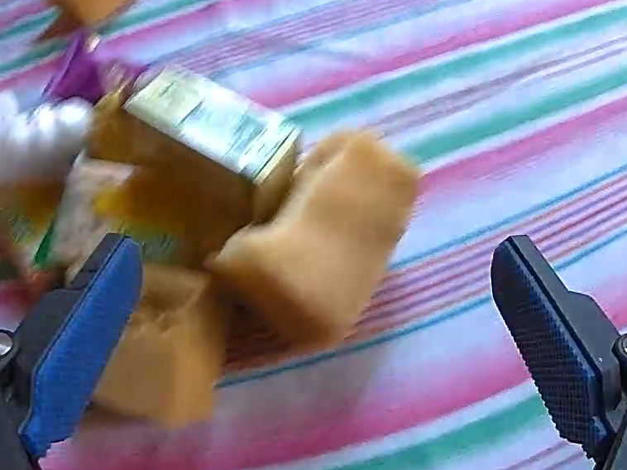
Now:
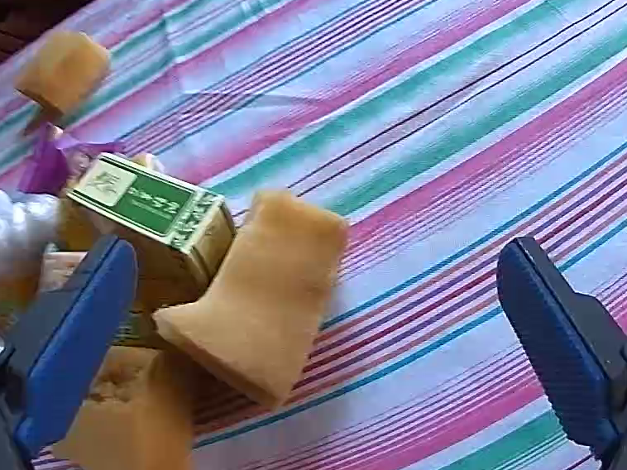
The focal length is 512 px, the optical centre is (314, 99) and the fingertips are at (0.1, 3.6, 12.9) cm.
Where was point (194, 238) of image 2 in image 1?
[269, 168]
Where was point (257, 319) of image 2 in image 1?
[330, 254]
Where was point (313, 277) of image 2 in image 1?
[385, 221]
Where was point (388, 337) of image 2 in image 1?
[432, 291]
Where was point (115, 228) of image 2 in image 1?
[166, 150]
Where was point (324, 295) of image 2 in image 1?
[391, 240]
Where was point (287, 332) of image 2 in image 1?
[354, 270]
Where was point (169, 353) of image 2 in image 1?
[216, 283]
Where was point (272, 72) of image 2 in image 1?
[323, 25]
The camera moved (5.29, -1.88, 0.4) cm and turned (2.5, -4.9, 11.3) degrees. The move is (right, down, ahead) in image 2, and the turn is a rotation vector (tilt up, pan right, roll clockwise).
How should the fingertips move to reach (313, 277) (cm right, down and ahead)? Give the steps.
Match in image 1: (385, 221)
Lens distortion: small
Without the rotation = (385, 221) rotated by (-2.5, 4.9, -11.3) degrees = (457, 226)
Disparity in x = 457 − 313 = 144 px
Pixels from centre = 457 − 314 = 143 px
Depth = (focal length × move right − pixels from centre × move ahead) ÷ disparity = (512 × 5.29 − 143 × 0.4) ÷ 144 = (2708.48 − 57.2) ÷ 144 = 2651.28 ÷ 144 = 18.4 cm
Right of the camera ≈ 0.0 cm
Down from the camera ≈ 6.7 cm
Offset = (right, down, depth) − fingertips = (0.0, 6.7, 18.4) − (0.1, 3.6, 12.9) = (-0.1, 3.1, 5.5) cm
Between the fingers? no
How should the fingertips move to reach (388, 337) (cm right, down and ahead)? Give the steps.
Match in image 1: (432, 291)
Lens distortion: large, but it mostly cancels out here
Without the rotation = (432, 291) rotated by (-2.5, 4.9, -11.3) degrees = (521, 290)
Disparity in x = 521 − 388 = 133 px
Pixels from centre = 521 − 314 = 207 px
Depth = (focal length × move right − pixels from centre × move ahead) ÷ disparity = (512 × 5.29 − 207 × 0.4) ÷ 133 = (2708.48 − 82.8) ÷ 133 = 2625.68 ÷ 133 = 19.7 cm
Right of the camera ≈ 3.1 cm
Down from the camera ≈ 10.0 cm
Offset = (right, down, depth) − fingertips = (3.1, 10.0, 19.7) − (0.1, 3.6, 12.9) = (3.0, 6.4, 6.8) cm
Between the fingers? no
